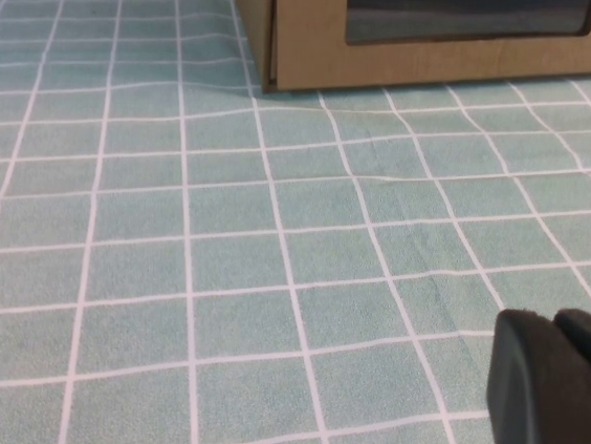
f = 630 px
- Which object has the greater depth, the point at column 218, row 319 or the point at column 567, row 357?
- the point at column 218, row 319
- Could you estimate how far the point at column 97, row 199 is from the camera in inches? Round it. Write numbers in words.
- thirteen inches
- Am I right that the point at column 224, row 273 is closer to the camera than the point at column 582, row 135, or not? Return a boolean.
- true
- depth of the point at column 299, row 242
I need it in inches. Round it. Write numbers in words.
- thirteen inches
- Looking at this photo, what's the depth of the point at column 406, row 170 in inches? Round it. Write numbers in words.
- fifteen inches
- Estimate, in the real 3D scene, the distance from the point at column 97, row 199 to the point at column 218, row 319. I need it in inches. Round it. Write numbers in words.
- four inches
